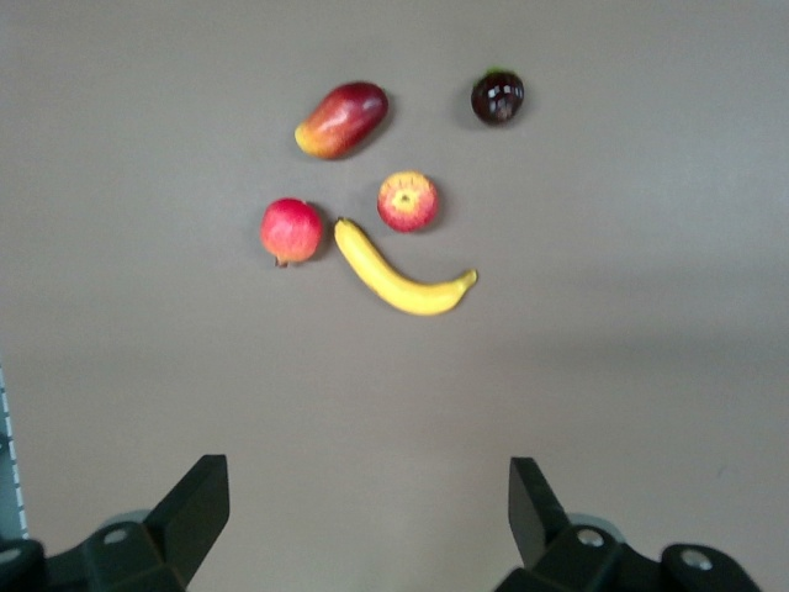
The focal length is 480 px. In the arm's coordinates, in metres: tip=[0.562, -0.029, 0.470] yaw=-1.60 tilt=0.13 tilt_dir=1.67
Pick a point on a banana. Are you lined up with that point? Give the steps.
Banana: at (407, 295)
Where the gripper would land: (435, 312)
Offset right in the picture ≈ -0.035 m
Offset up in the picture ≈ 0.023 m
Picture right, in the arm's axes = (cos(yaw), sin(yaw)) = (cos(-1.60), sin(-1.60)) = (-0.029, -1.000)
Picture up, in the arm's axes = (-sin(yaw), cos(yaw)) = (1.000, -0.029)
Move = offset right × picture right + offset up × picture up = -0.035 × (-0.029, -1.000) + 0.023 × (1.000, -0.029) = (0.024, 0.034) m
Goal = tip + move = (0.562, -0.029) + (0.024, 0.034) = (0.586, 0.005) m
Length of the move = √(0.024² + 0.034²) = 0.042 m
Lined up (within 0.02 m)? 0.042 ≥ 0.02, so no
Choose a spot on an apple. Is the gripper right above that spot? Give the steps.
Apple: at (407, 196)
Where the gripper would land: (435, 312)
Offset right in the picture ≈ -0.029 m
Offset up in the picture ≈ 0.141 m
Picture right, in the arm's axes = (cos(yaw), sin(yaw)) = (cos(-1.60), sin(-1.60)) = (-0.029, -1.000)
Picture up, in the arm's axes = (-sin(yaw), cos(yaw)) = (1.000, -0.029)
Move = offset right × picture right + offset up × picture up = -0.029 × (-0.029, -1.000) + 0.141 × (1.000, -0.029) = (0.142, 0.025) m
Goal = tip + move = (0.562, -0.029) + (0.142, 0.025) = (0.704, -0.004) m
Length of the move = √(0.142² + 0.025²) = 0.144 m
Lined up (within 0.02 m)? 0.144 ≥ 0.02, so no
